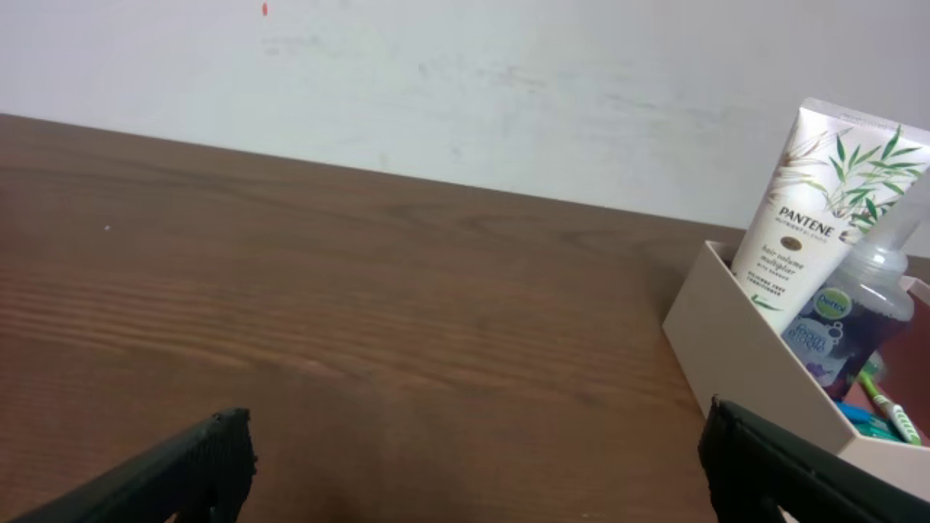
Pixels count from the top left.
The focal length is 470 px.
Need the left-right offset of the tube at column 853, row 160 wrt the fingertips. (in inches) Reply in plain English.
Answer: Measured sideways from the fingers, the position of the tube at column 853, row 160 is 9.2 in right.
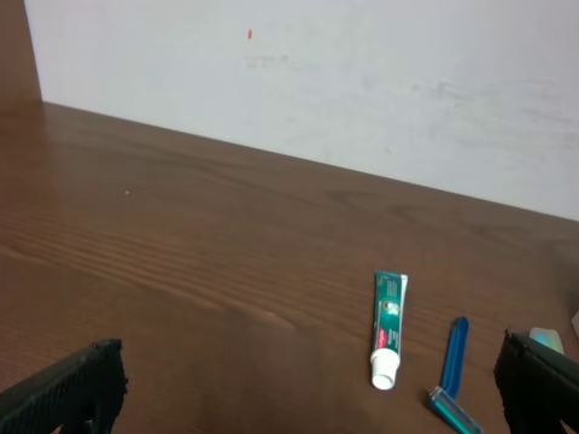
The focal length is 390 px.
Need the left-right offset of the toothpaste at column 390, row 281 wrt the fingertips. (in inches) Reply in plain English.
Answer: Measured sideways from the fingers, the position of the toothpaste at column 390, row 281 is 3.2 in right.
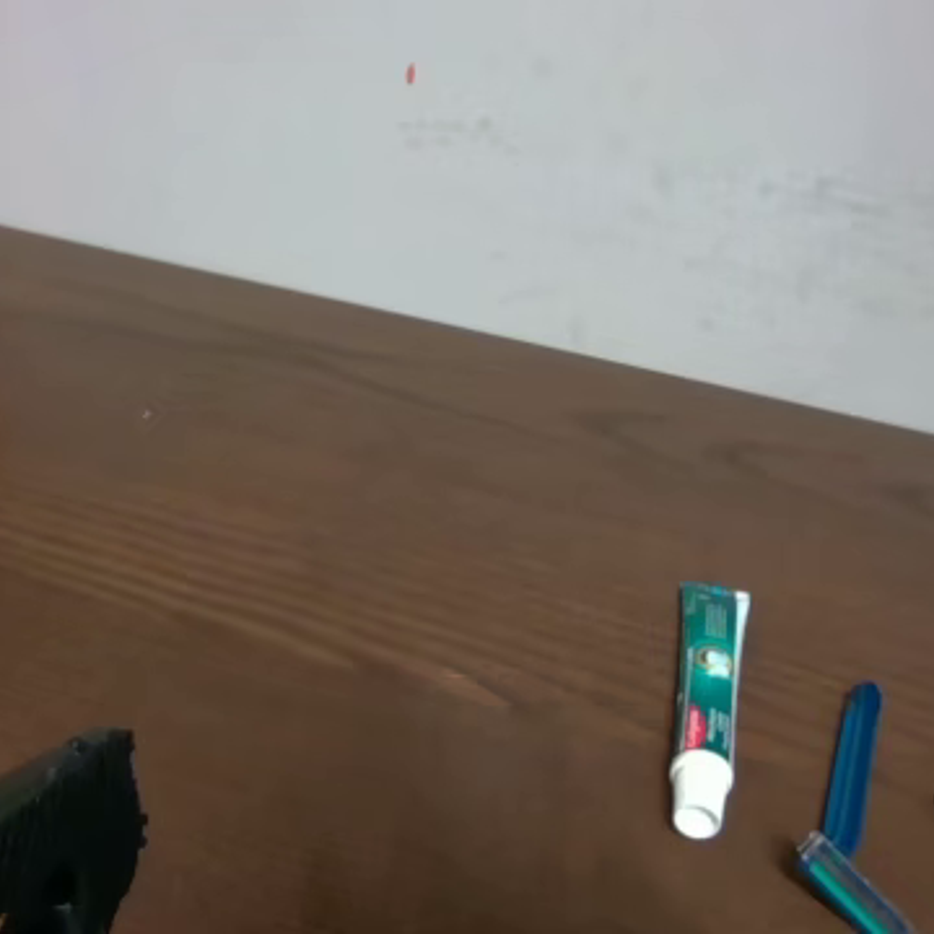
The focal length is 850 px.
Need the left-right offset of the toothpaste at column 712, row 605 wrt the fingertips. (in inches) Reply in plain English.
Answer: Measured sideways from the fingers, the position of the toothpaste at column 712, row 605 is 3.2 in right.
